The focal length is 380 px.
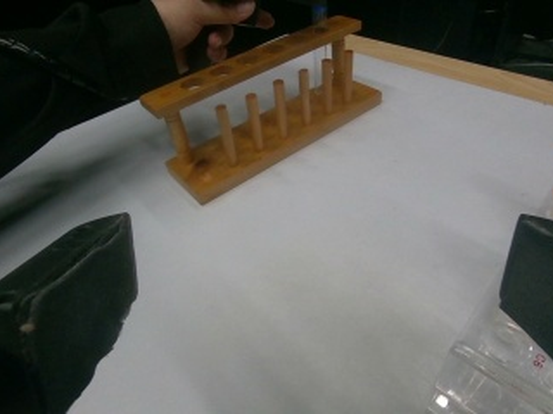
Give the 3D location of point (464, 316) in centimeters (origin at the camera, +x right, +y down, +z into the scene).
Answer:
(11.7, 6.8, 23.2)

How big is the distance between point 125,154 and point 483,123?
0.378 metres

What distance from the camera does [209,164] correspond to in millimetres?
353

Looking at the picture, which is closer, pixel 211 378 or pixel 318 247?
pixel 211 378

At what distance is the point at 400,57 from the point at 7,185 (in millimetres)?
533

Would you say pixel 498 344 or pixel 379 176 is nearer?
pixel 498 344

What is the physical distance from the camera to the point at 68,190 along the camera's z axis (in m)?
0.377

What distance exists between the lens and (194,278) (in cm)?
27.8

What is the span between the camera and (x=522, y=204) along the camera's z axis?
0.957 feet

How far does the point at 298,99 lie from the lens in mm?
419

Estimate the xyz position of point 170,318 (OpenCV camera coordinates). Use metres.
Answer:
(-0.072, 0.076, 0.255)

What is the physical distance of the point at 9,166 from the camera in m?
0.309

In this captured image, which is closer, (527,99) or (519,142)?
(519,142)

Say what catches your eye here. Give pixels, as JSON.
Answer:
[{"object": "clear tube", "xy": [500, 370]}]

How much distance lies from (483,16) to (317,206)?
60.53 inches

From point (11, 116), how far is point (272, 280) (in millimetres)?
238

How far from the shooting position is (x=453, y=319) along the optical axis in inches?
9.07

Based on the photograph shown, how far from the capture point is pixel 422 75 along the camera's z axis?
18.32 inches
